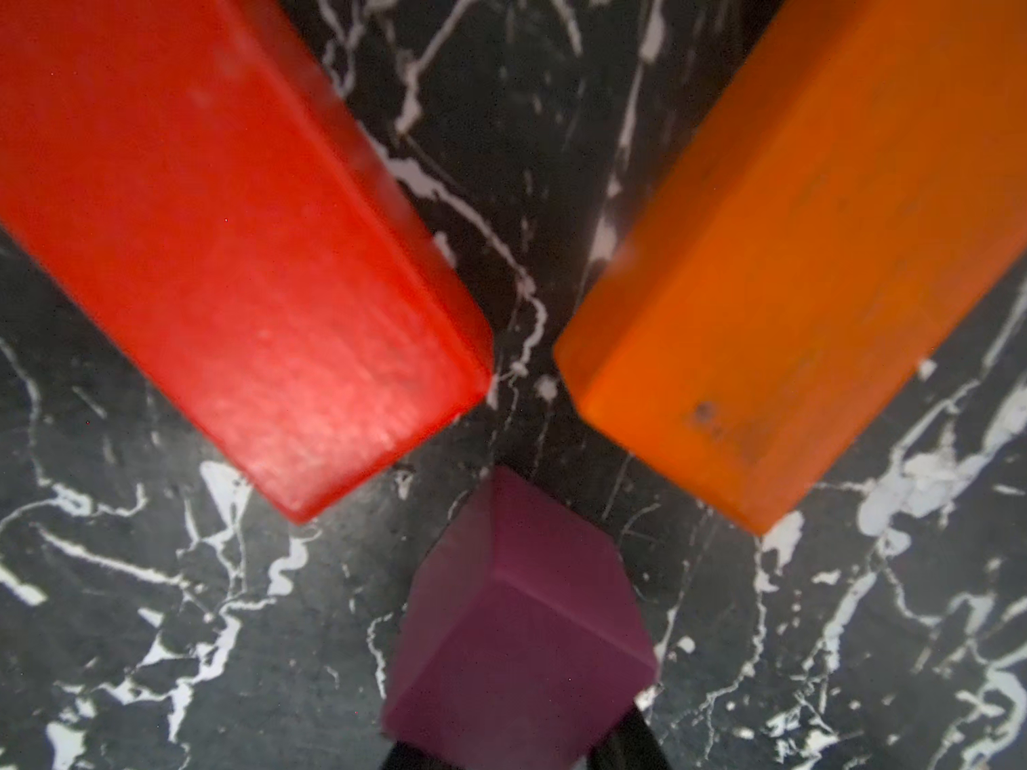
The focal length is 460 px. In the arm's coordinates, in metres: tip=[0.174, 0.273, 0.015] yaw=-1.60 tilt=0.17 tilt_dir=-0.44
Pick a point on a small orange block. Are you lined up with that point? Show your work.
Small orange block: at (908, 128)
Going straight down, the gripper lands at: (554, 653)
Error right in the image ≈ 0.028 m
Error up in the image ≈ 0.089 m
Image right, in the arm's axes = (cos(yaw), sin(yaw)) = (cos(-1.60), sin(-1.60)) = (-0.029, -1.000)
Image up, in the arm's axes = (-sin(yaw), cos(yaw)) = (1.000, -0.029)
Move = error right × image right + error up × image up = 0.028 × (-0.029, -1.000) + 0.089 × (1.000, -0.029) = (0.088, -0.031) m
Goal = tip + move = (0.174, 0.273) + (0.088, -0.031) = (0.262, 0.242) m
Distance to move = √(0.088² + (-0.031)²) = 0.093 m
Lined up (within 0.02 m)? 0.093 ≥ 0.02, so no
